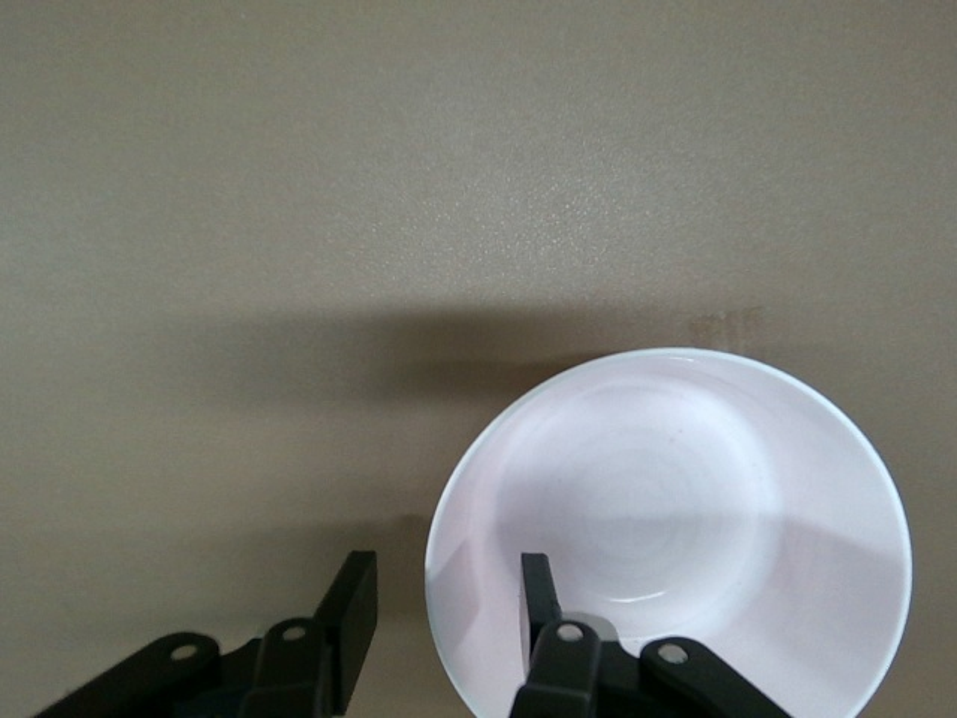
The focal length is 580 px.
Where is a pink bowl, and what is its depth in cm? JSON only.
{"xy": [673, 509], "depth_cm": 18.1}
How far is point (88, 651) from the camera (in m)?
0.199
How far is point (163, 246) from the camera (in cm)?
18.0
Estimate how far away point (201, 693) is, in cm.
10.4
